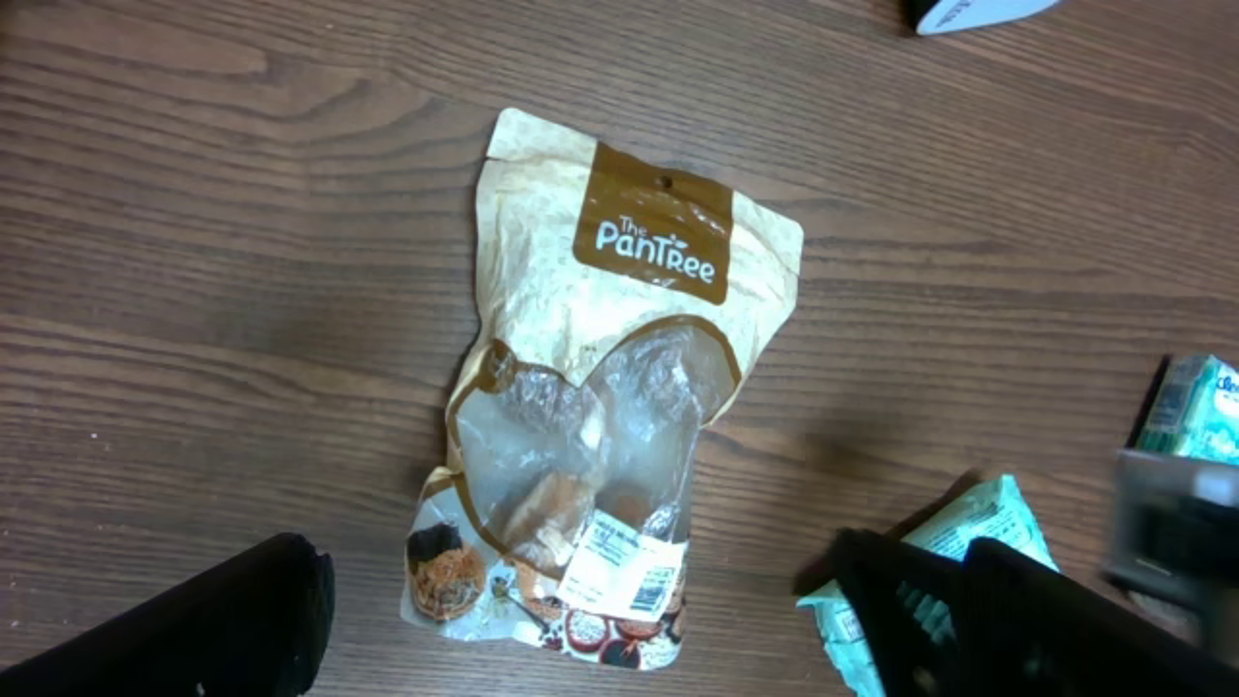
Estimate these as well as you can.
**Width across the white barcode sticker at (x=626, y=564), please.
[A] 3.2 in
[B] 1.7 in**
B

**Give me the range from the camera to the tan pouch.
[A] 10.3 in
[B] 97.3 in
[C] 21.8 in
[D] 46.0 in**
A

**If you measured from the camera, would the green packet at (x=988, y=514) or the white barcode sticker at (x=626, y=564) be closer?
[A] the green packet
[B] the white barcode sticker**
B

